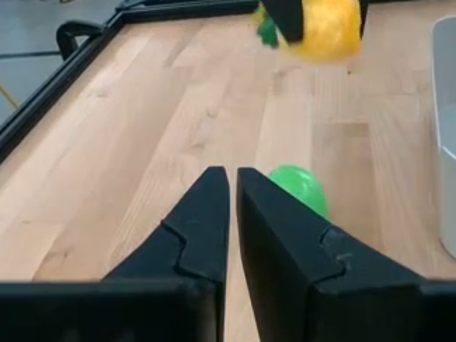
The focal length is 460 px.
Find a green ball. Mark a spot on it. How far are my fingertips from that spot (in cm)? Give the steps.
Where the fingertips would meet: pixel (235, 191), depth ≈ 11.0 cm
Green ball: pixel (291, 177), depth ≈ 29.0 cm
Ahead = object depth − fingertip depth = 29.0 − 11.0 = 18.0 cm
Right of the fingertips ≈ 5.3 cm
Down from the fingertips ≈ 2.3 cm
Total distance = √(ahead² + right² + down²) = √(18.0² + 5.3² + 2.3²) = 18.9 cm
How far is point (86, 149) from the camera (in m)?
0.45
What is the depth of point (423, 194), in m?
0.32
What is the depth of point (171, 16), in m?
0.70
